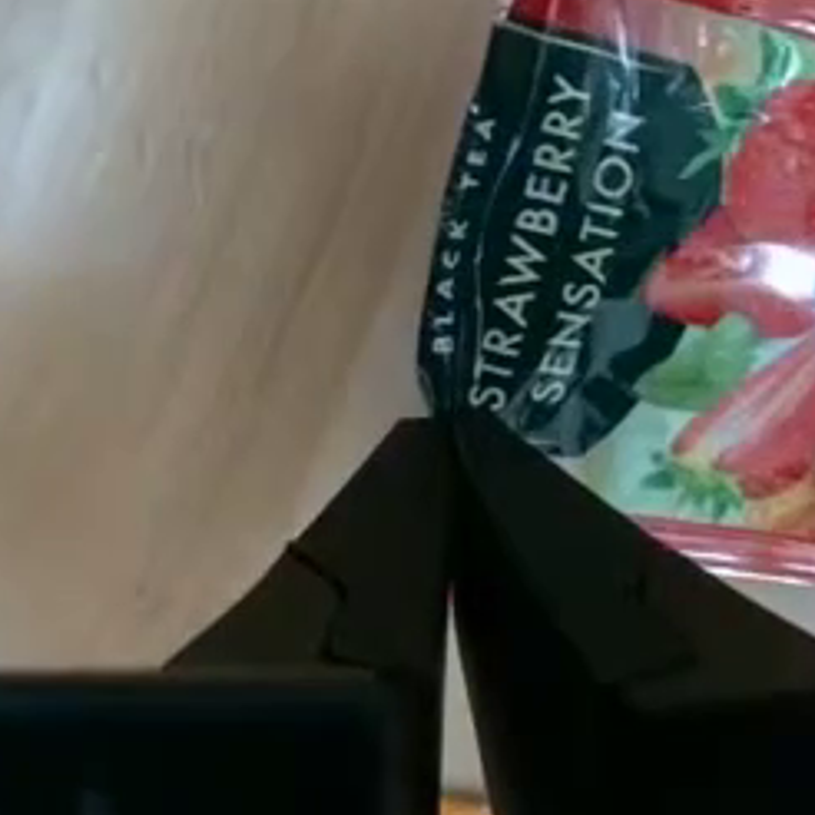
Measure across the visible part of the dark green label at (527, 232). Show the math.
Real size: about 2.3 cm
Edge pixels: (444, 209), (648, 266)
Size in pixels = sqrt((648 - 444)^2 + (266 - 209)^2) = 212 px
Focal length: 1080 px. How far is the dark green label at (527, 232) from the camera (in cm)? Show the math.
Depth = focal length * real size / size in pixels = 1080 * 2.3 / 212 = 11.7 cm
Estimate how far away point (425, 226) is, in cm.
12.4
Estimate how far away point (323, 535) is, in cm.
7.8
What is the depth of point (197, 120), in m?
0.120
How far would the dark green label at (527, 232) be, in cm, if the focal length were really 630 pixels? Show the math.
Depth = focal length * real size / size in pixels = 630 * 2.3 / 212 = 6.8 cm
